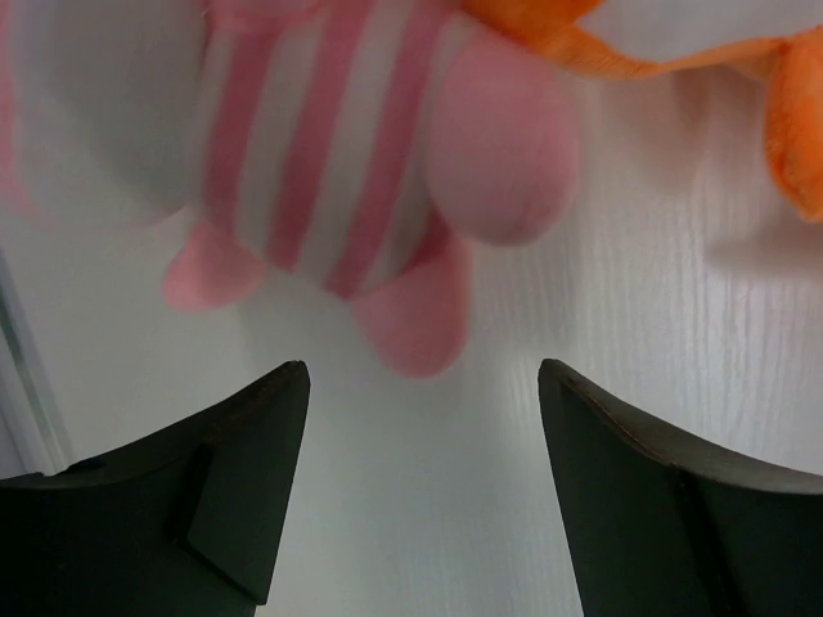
I need to move sideways to line up with the pale-pink striped plush near <347, 154>, and the move is 0.02 meters left.
Along where the gripper points, the separation between its tips and the pale-pink striped plush near <347, 154> is 0.02 meters.
